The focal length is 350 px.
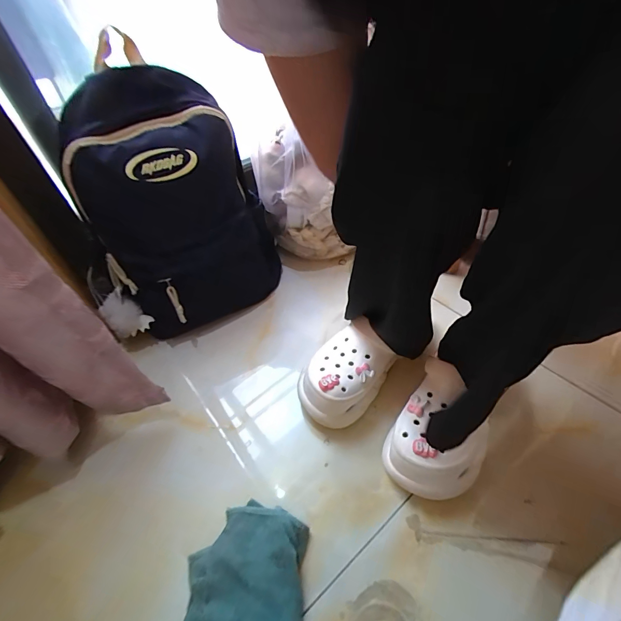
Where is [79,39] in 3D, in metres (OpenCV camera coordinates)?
(-0.576, -0.675, 0.877)

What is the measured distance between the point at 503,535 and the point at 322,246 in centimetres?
51.0

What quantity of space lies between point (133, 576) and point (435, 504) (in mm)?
359

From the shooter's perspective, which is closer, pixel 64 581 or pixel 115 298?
pixel 64 581

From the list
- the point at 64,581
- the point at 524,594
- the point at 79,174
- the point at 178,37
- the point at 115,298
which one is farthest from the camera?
the point at 178,37

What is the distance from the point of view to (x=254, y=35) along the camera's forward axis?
0.720 ft

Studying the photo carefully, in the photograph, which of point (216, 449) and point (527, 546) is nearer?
point (527, 546)

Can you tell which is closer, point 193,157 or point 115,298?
point 193,157

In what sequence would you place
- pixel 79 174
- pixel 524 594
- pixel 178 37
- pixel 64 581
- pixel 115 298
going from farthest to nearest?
pixel 178 37 → pixel 115 298 → pixel 79 174 → pixel 64 581 → pixel 524 594

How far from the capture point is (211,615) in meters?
0.356

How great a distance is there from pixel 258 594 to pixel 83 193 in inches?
20.97

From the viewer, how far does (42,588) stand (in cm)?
39.1

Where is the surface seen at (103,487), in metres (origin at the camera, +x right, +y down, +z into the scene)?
(-0.274, 0.235, 0.468)

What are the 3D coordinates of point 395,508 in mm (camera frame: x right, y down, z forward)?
(102, 237, 423)

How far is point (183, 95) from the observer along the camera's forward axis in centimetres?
51.6

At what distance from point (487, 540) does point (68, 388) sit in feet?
1.704

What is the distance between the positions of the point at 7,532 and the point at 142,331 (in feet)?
0.980

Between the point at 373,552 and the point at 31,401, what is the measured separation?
0.424m

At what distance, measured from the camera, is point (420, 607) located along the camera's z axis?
358 millimetres

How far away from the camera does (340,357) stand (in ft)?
1.626

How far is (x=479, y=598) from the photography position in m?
0.358

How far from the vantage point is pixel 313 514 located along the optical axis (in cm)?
42.2

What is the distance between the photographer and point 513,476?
16.79 inches
